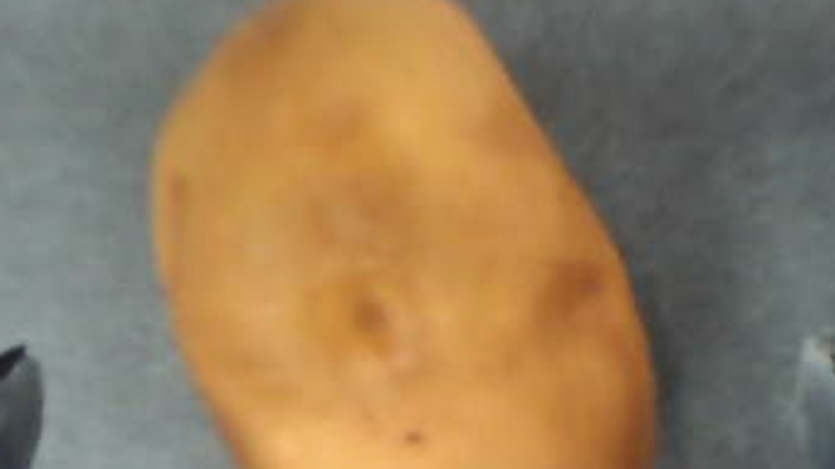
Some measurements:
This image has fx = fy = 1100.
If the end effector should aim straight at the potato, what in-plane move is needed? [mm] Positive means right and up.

-5, 9

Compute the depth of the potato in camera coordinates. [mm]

133

